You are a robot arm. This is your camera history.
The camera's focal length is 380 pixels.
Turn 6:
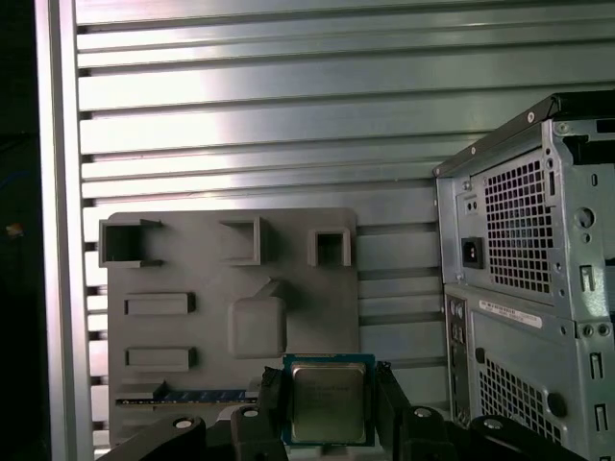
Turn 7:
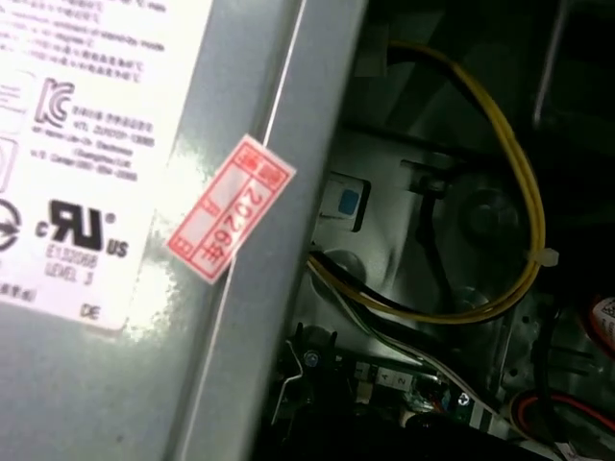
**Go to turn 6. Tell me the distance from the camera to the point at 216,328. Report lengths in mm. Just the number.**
330

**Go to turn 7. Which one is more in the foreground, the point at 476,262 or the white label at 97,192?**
white label at 97,192

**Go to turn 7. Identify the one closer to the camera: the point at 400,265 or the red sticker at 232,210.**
red sticker at 232,210

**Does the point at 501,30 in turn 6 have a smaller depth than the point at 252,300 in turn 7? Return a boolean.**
false

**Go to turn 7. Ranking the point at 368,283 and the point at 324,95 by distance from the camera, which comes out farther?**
point at 368,283

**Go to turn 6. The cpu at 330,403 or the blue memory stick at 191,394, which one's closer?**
cpu

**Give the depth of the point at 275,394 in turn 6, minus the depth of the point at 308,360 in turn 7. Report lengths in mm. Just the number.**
-51

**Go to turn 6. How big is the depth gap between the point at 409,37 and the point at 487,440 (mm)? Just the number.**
245

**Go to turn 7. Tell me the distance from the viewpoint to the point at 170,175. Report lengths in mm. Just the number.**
41

